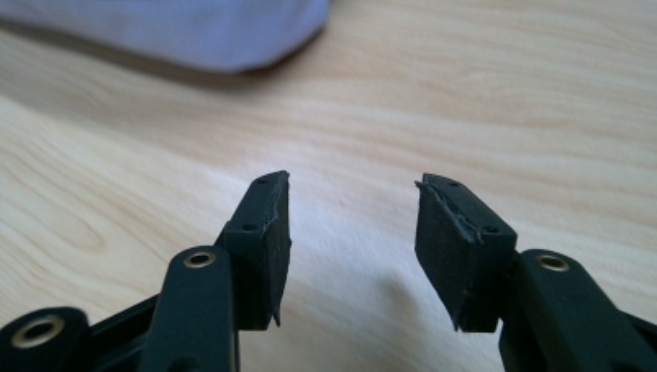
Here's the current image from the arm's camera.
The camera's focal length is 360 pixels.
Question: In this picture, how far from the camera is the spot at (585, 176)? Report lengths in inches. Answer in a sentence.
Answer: The spot at (585, 176) sits 6 inches from the camera.

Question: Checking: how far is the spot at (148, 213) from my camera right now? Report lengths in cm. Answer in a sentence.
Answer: The spot at (148, 213) sits 14 centimeters from the camera.

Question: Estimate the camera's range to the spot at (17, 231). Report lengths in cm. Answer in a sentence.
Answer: Along the camera's viewing axis, the spot at (17, 231) is 13 centimeters out.

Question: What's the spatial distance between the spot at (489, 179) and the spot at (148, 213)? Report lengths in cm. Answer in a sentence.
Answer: A straight line from the spot at (489, 179) to the spot at (148, 213) would be 13 centimeters long.

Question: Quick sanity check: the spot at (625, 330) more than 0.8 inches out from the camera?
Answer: Yes

